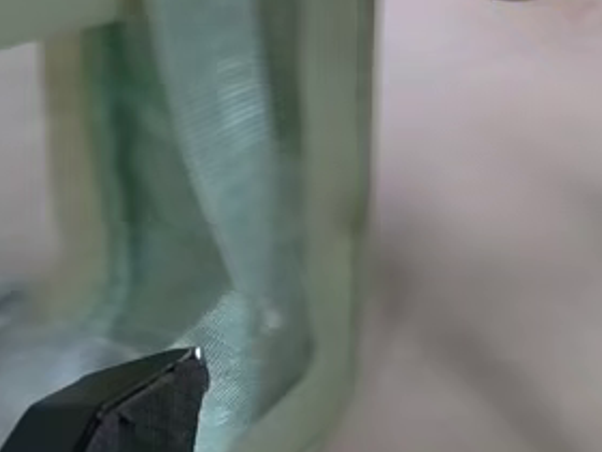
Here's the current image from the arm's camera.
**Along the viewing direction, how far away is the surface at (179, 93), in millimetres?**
153 mm

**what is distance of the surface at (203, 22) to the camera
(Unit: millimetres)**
151 mm

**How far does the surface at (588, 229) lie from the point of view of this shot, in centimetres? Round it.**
34 cm

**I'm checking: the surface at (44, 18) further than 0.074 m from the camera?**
yes

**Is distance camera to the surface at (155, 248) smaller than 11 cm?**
no

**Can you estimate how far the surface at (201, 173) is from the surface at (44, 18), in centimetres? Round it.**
4 cm

